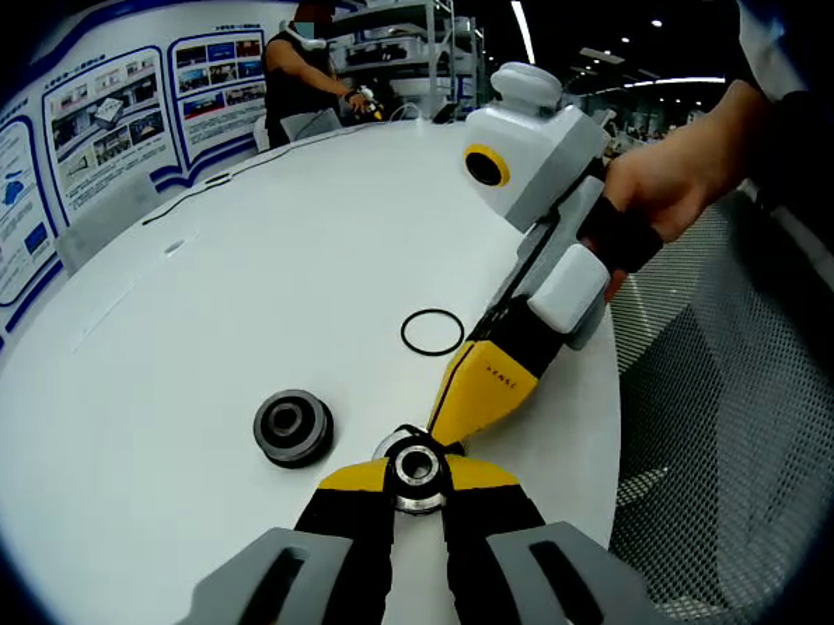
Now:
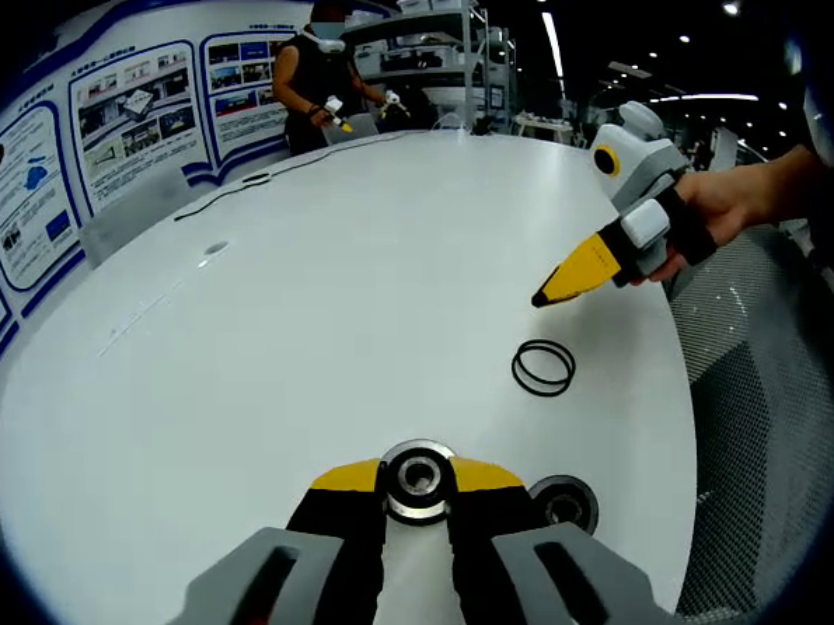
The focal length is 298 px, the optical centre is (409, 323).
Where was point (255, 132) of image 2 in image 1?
[223, 133]
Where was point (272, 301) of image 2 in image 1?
[214, 288]
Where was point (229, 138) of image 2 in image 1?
[197, 140]
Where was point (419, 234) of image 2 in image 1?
[349, 219]
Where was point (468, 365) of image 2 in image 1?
[365, 329]
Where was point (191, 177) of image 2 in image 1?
[162, 181]
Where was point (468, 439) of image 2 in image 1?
[353, 393]
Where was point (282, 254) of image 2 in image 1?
[228, 247]
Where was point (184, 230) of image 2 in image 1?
[150, 233]
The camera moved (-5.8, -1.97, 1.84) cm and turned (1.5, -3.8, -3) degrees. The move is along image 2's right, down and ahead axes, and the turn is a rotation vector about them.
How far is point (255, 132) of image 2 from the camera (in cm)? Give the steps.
In image 1: (223, 133)
Lens distortion: too large to triangulate
Depth ≈ 179.2 cm
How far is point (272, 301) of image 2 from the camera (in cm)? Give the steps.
In image 1: (214, 288)
Lens distortion: too large to triangulate
Depth ≈ 26.8 cm
